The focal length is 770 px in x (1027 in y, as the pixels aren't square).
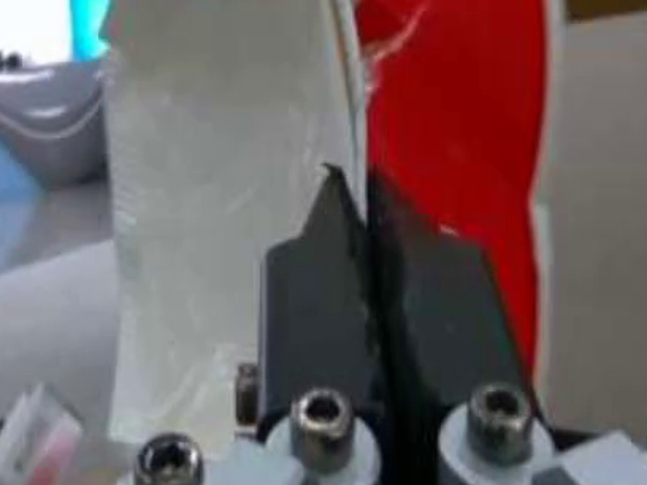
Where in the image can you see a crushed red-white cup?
[416, 19]

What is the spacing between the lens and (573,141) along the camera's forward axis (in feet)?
4.342

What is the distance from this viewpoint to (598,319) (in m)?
1.353

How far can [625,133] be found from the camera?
4.178 ft

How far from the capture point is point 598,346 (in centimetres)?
136.0

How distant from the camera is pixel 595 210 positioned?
1324mm
